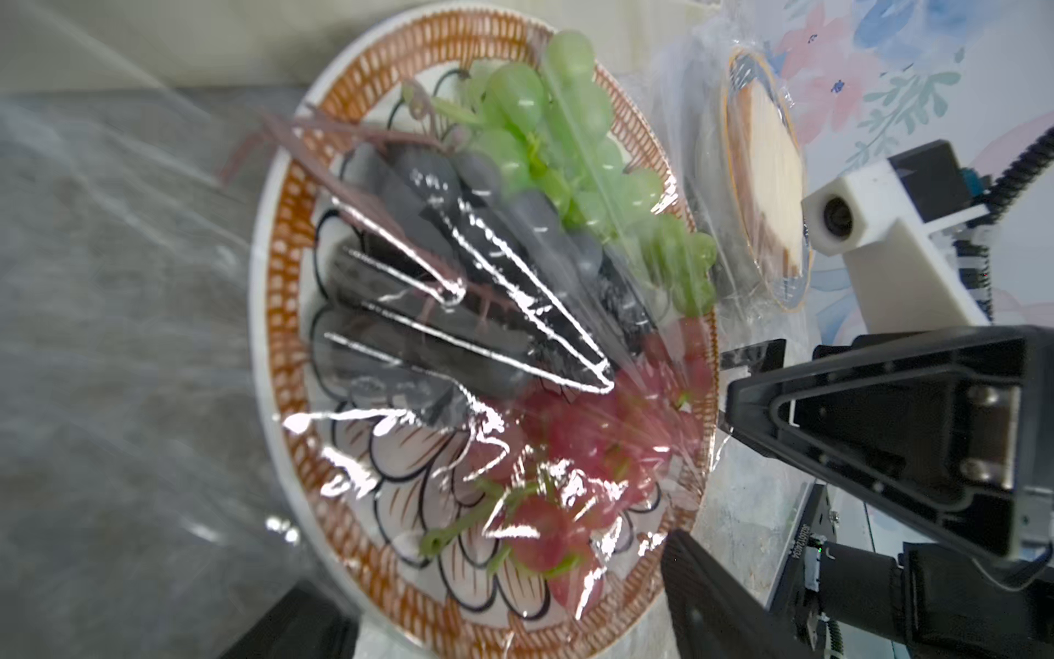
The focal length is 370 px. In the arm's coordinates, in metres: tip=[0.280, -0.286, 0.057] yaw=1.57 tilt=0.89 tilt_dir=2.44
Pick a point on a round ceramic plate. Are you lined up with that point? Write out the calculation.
Round ceramic plate: at (278, 273)
Spot straight below the gripper: (487, 528)
Offset right in the image ≈ -0.057 m
Offset up in the image ≈ 0.057 m
Image right, in the arm's axes = (cos(yaw), sin(yaw)) = (cos(1.57), sin(1.57)) = (0.001, 1.000)
Image up, in the arm's axes = (-sin(yaw), cos(yaw)) = (-1.000, 0.001)
Move = offset right * image right + offset up * image up = -0.057 * (0.001, 1.000) + 0.057 * (-1.000, 0.001) = (-0.057, -0.057) m
Target = tip + move = (0.280, -0.286) + (-0.057, -0.057) = (0.223, -0.343) m
Length of the move = sqrt((-0.057)^2 + (-0.057)^2) = 0.081 m
Lined up (within 0.02 m)? 0.081 >= 0.02, so no
